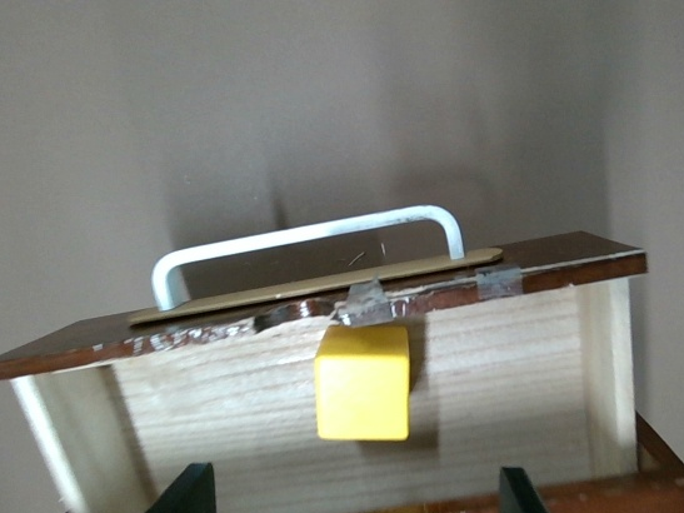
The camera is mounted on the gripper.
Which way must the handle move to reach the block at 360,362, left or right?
right
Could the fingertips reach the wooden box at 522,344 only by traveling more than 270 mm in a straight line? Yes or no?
No.
